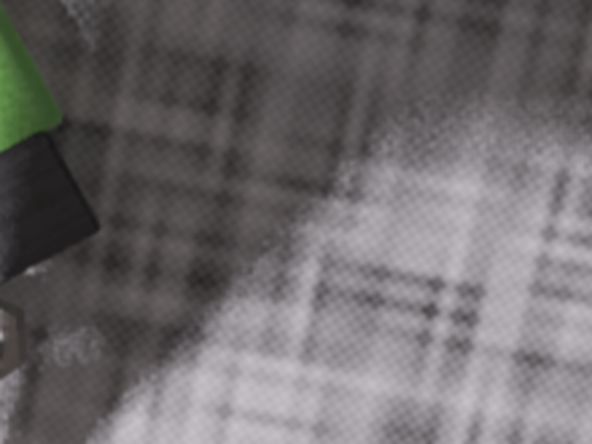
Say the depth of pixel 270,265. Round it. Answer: Roughly 13 centimetres.
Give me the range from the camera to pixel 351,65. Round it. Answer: I'd say 13 centimetres.
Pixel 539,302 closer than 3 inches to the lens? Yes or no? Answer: no
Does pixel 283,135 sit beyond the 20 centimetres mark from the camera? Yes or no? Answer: no
